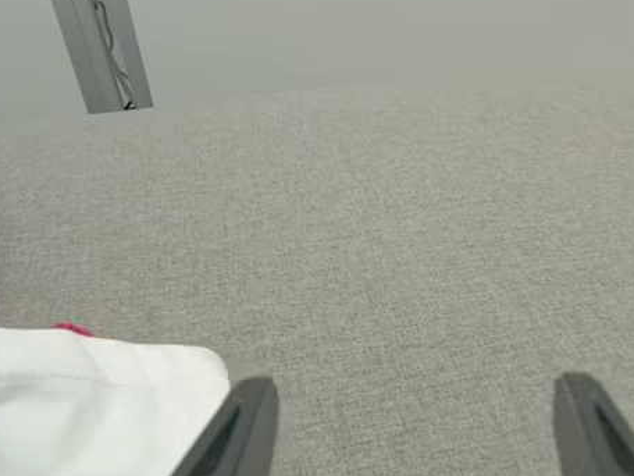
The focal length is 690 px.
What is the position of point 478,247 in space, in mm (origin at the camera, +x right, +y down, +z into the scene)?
(70, 4, 293)

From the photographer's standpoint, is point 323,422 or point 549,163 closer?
point 323,422

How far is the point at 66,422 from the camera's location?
0.599 ft

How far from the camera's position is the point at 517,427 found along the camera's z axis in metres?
0.21

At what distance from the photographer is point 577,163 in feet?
1.18

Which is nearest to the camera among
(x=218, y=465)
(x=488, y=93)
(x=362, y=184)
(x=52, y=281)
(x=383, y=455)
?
(x=218, y=465)

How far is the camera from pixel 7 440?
17.7 cm

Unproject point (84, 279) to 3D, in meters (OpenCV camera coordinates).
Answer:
(-0.093, 0.017, 0.289)

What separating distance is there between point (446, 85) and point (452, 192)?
179 mm

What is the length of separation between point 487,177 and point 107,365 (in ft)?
0.72

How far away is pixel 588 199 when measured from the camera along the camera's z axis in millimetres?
325

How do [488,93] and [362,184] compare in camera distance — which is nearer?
[362,184]

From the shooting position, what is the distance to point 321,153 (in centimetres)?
38.6

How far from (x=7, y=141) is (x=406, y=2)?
1.541 ft

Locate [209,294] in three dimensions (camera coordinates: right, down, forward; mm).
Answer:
(-42, 22, 273)

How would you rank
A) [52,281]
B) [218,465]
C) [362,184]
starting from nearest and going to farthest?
[218,465] → [52,281] → [362,184]

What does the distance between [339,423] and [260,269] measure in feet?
0.30

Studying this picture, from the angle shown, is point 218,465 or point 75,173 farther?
point 75,173

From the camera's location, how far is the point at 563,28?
0.79m

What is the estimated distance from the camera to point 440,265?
28.2cm

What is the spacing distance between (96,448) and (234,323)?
3.25 inches

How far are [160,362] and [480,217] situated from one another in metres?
0.17

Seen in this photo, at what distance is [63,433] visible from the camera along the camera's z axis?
0.18 m
